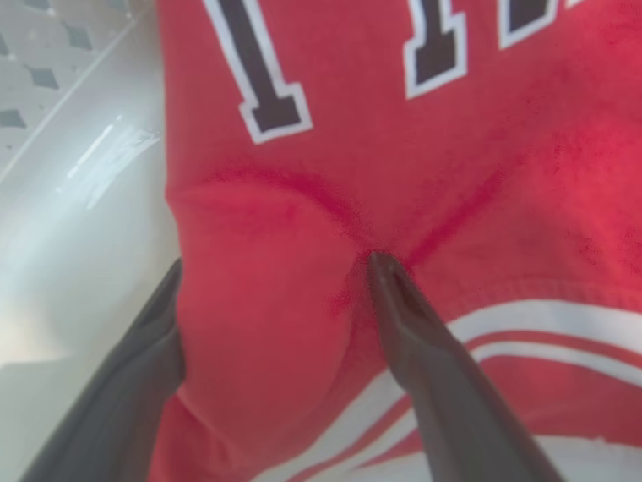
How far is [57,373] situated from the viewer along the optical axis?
0.119 metres

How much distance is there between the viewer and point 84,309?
11.6 centimetres

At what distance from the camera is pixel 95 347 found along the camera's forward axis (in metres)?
0.122

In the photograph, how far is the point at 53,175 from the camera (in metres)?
0.090

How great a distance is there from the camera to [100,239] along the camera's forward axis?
0.358 feet

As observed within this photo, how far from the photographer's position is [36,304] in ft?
0.353

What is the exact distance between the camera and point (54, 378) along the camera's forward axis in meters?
0.119

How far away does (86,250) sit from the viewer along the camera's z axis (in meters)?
0.108

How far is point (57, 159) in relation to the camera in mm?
88
